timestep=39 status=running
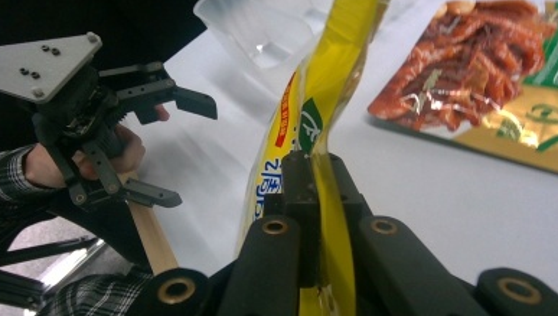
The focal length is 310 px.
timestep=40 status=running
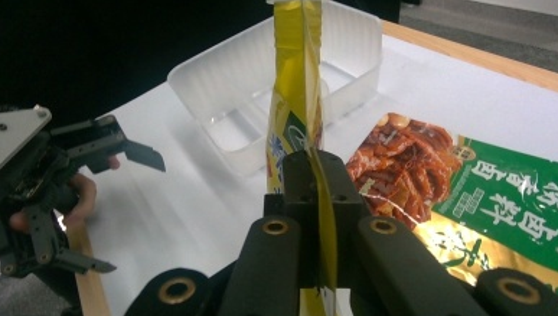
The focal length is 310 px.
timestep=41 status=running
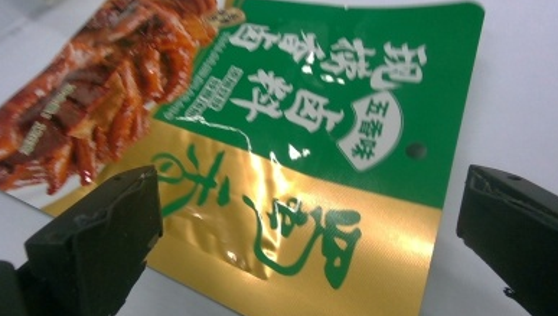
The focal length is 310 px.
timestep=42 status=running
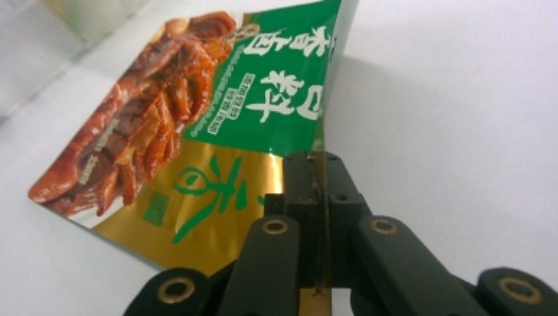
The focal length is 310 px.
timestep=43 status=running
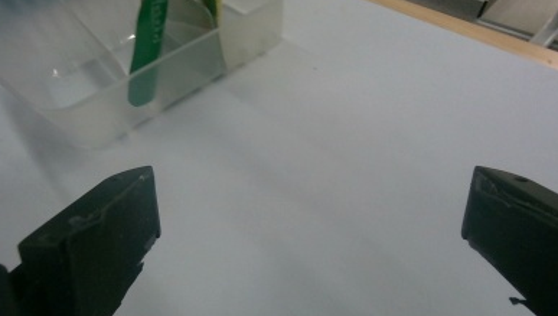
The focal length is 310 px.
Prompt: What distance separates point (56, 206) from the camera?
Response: 0.223m

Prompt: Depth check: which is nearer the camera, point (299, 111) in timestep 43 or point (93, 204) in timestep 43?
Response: point (93, 204) in timestep 43

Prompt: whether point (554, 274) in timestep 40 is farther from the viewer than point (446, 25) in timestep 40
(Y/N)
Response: N

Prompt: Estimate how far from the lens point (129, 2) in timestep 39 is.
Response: 1.113m

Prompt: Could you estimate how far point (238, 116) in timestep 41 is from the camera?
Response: 0.147m

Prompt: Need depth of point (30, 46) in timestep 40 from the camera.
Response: 1.012m

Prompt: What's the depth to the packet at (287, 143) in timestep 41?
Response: 0.138m

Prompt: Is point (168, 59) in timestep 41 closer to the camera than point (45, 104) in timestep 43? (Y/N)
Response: Y

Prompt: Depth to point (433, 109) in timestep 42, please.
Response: 0.164m

